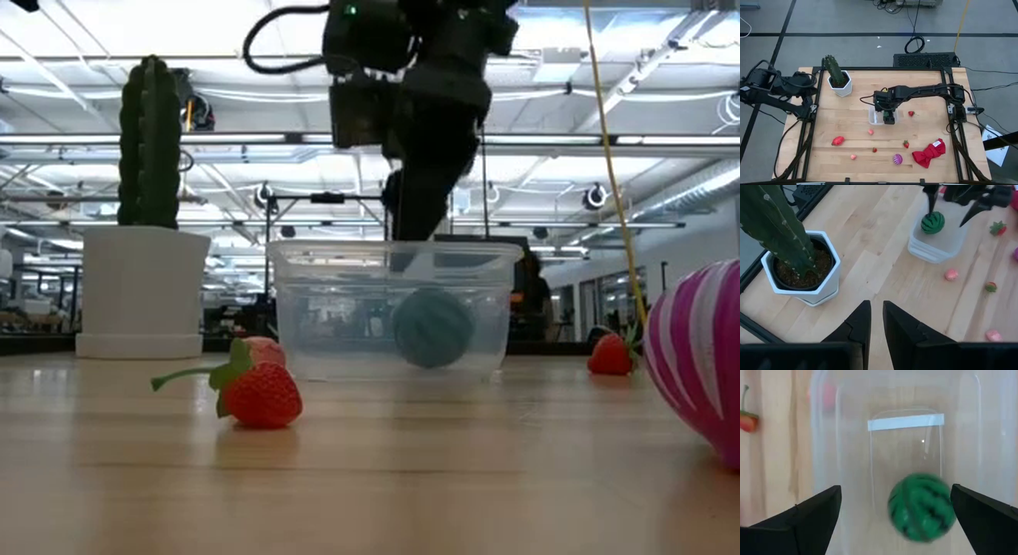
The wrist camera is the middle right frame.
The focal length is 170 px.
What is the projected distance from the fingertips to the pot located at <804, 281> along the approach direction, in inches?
Roughly 7.6 inches ahead of the tips.
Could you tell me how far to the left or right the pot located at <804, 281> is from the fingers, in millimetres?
Looks like 119 millimetres left.
